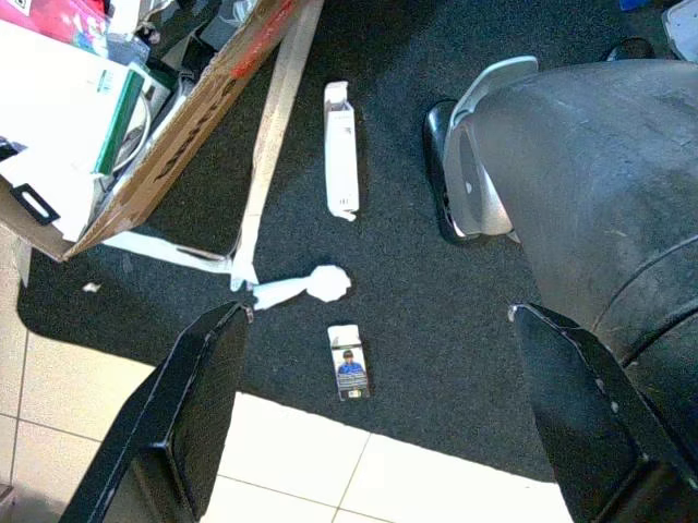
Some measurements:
[request] Tell me how far into the scene the small card seen at <349, 374> sits, measured from the camera.
[reply] 66.5 cm
[request] Which is closer to where the photo was taken from, the white strip seen at <341, 165> or the surface at <388, 425>?
[reply] the white strip seen at <341, 165>
[request] quick check: the surface at <462, 469> or the crumpled paper scrap seen at <310, 284> closer to cam?
[reply] the crumpled paper scrap seen at <310, 284>
[request] Okay, how far behind the surface at <413, 31> does the surface at <112, 368> sit?
[reply] 14.8 cm
[request] How far into the scene is the surface at <425, 129>, counting from the camera?
[reply] 57.5 cm
